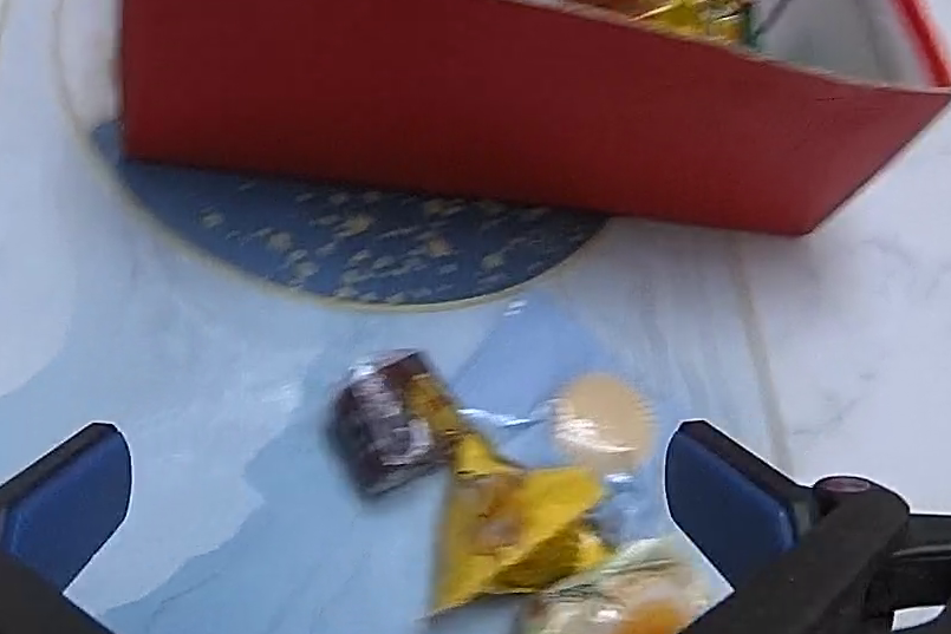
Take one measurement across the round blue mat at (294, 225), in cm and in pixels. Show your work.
True size ≈ 14.6 cm
Opposite edges: (131, 195), (544, 272)
Size in pixels = √((544 - 131)² + (272 - 195)²) = 420 px
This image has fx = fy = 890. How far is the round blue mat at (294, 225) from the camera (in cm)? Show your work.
Distance = focal length × true size / size in pixels = 890 × 14.6 / 420 = 30.9 cm
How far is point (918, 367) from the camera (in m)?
0.335
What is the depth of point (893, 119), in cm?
26.9
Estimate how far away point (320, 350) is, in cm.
27.7
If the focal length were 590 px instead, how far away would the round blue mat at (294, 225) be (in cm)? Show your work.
Distance = focal length × true size / size in pixels = 590 × 14.6 / 420 = 20.5 cm
